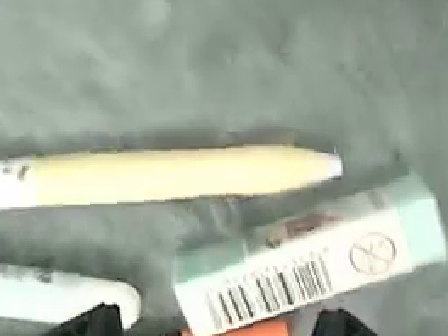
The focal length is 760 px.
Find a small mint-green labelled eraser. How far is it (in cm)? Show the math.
Position in the image: (308, 260)
Endpoints: (176, 299), (439, 212)
Size in the image = sqrt((439 - 176)^2 + (299 - 212)^2) = 277 px
Actual size ≈ 6.1 cm
Distance = focal length * actual size / size in the image = 760 * 6.1 / 277 = 16.7 cm
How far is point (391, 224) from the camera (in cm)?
16.7
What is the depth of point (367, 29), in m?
0.169
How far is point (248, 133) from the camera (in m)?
0.177
